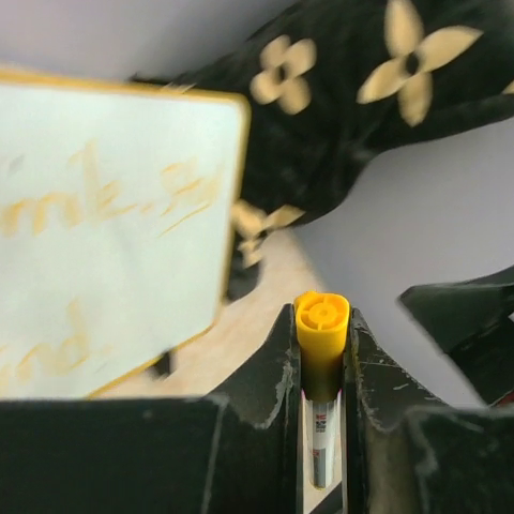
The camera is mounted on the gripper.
Q: How far should the jaws open to grab the yellow marker cap?
A: Approximately 0.4 inches.
Q: Say the depth of the yellow marker cap.
A: The depth is 4.1 inches.
